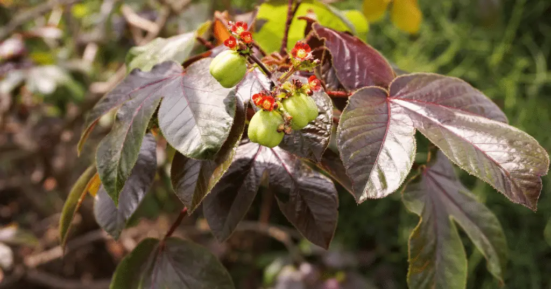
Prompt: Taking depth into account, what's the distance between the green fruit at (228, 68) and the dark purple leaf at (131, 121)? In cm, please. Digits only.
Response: 4.7

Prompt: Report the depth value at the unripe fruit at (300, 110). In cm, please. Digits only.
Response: 17.6

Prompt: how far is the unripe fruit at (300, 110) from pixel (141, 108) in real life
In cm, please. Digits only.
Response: 6.5

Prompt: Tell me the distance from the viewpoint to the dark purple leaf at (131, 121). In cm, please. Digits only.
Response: 20.1

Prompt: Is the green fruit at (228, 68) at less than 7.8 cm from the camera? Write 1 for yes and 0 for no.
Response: 0

